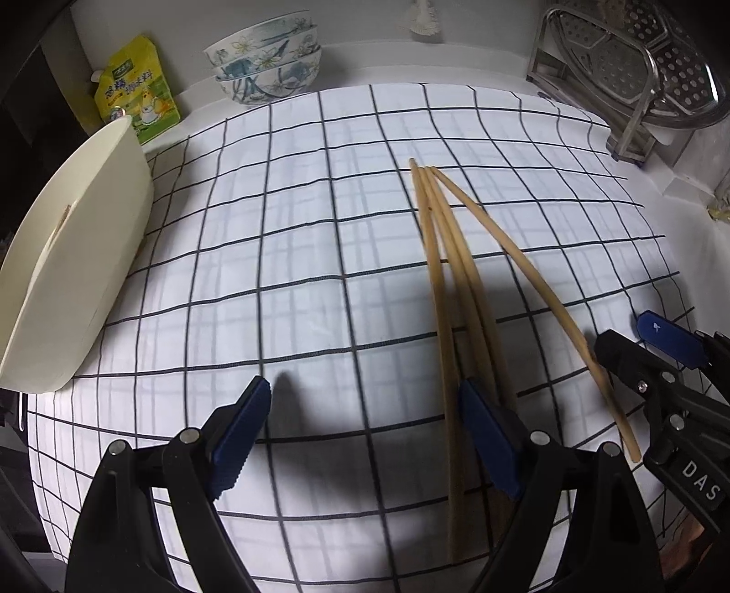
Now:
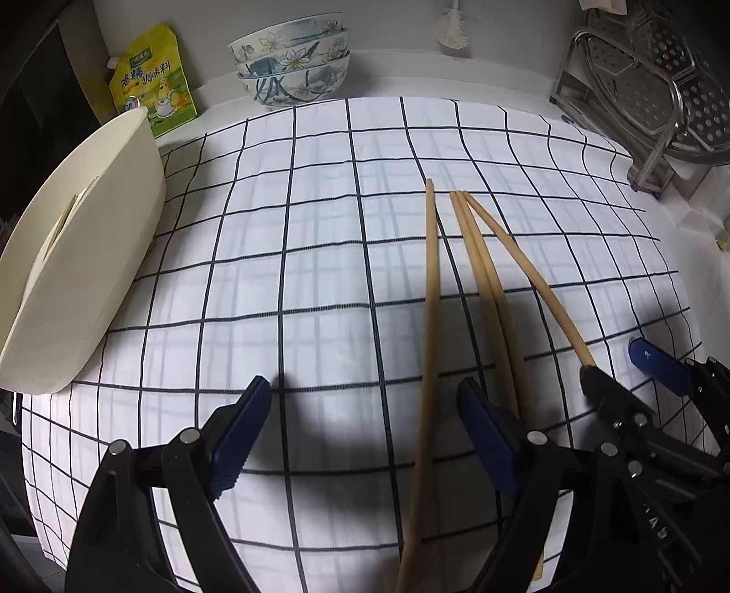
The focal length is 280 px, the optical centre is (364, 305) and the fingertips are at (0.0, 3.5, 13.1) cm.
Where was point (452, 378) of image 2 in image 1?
[423, 341]
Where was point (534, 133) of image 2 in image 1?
[504, 108]
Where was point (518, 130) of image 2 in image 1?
[489, 106]
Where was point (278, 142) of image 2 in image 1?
[255, 137]
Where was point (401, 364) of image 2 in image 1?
[371, 329]
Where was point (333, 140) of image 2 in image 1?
[307, 131]
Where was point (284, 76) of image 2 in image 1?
[258, 76]
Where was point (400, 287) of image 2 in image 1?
[370, 258]
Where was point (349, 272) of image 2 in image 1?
[321, 248]
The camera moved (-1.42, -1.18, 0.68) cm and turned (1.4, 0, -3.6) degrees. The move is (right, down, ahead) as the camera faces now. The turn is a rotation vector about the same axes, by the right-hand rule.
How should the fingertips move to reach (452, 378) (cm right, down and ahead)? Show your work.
Match in image 1: (423, 341)
Lens distortion: too large to triangulate
Estimated depth ≈ 12.2 cm
Right of the camera ≈ 4.1 cm
Down from the camera ≈ 3.4 cm
Offset = (right, down, depth) − fingertips = (4.1, 3.4, 12.2) − (0.0, 3.5, 13.1) = (4.1, -0.1, -0.9) cm
Would closing now pinch that exact spot? maybe
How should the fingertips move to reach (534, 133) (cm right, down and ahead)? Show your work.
Match in image 1: (504, 108)
Lens distortion: too large to triangulate
Estimated depth ≈ 18.8 cm
Right of the camera ≈ 15.7 cm
Down from the camera ≈ -16.0 cm
Offset = (right, down, depth) − fingertips = (15.7, -16.0, 18.8) − (0.0, 3.5, 13.1) = (15.7, -19.5, 5.7) cm
Would closing now pinch that exact spot? no
